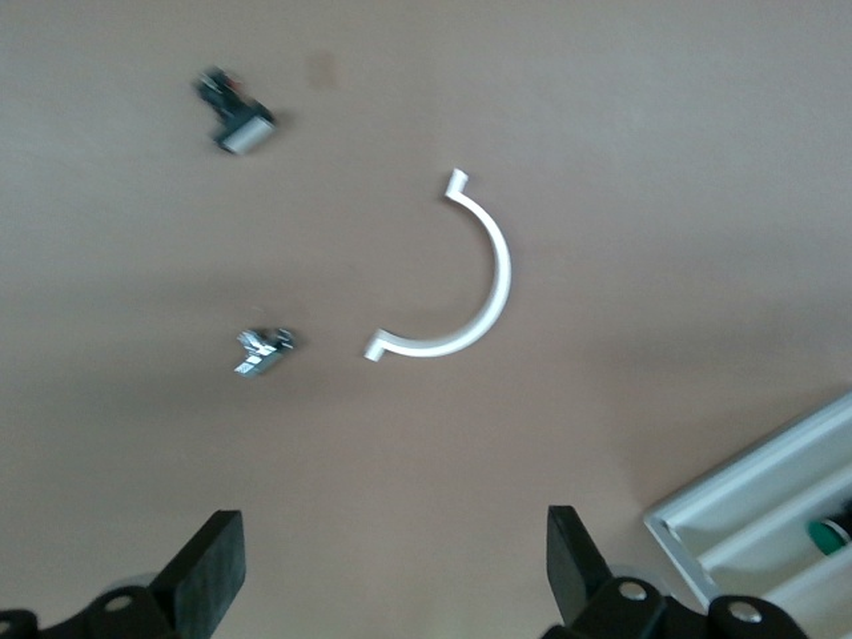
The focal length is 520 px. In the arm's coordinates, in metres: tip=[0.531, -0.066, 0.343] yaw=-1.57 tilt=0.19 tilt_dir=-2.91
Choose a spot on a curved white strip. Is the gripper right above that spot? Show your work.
Curved white strip: pixel (382, 342)
Where the gripper would land: (403, 294)
Error right in the picture ~ -0.021 m
Error up in the picture ~ -0.043 m
Picture right, in the arm's axes = (cos(yaw), sin(yaw)) = (cos(-1.57), sin(-1.57)) = (0.001, -1.000)
Picture up, in the arm's axes = (-sin(yaw), cos(yaw)) = (1.000, 0.001)
Move = error right * picture right + error up * picture up = -0.021 * (0.001, -1.000) + (-0.043) * (1.000, 0.001) = (-0.043, 0.021) m
Target = tip + move = (0.531, -0.066) + (-0.043, 0.021) = (0.488, -0.045) m
Length of the move = sqrt((-0.043)**2 + 0.021**2) = 0.048 m
Lined up (within 0.02 m)? 0.048 >= 0.02, so no
